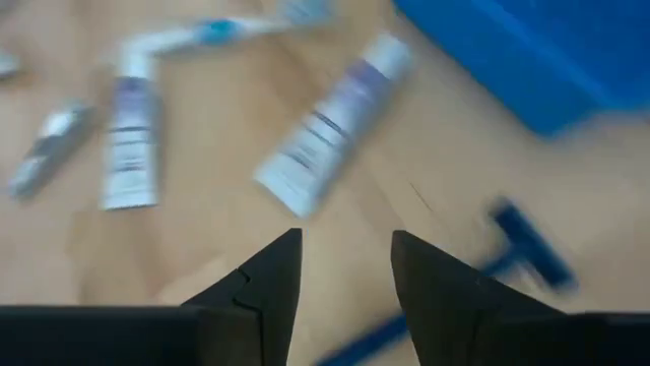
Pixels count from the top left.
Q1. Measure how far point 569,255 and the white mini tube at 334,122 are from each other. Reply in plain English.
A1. Point 569,255 and the white mini tube at 334,122 are 11.8 cm apart.

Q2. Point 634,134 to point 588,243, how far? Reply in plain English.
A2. Point 588,243 lies at a distance from point 634,134 of about 5.4 cm.

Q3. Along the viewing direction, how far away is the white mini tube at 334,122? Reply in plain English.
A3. From the lens, the white mini tube at 334,122 is about 16.4 cm away.

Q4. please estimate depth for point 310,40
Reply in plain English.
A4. The distance from the camera to point 310,40 is 20.6 cm.

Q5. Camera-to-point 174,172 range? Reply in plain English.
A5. Seen from the camera, point 174,172 lies at a depth of 20.4 cm.

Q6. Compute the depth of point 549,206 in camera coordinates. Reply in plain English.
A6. The estimated depth of point 549,206 from the camera is 14.4 cm.

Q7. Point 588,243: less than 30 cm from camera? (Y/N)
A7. Y.

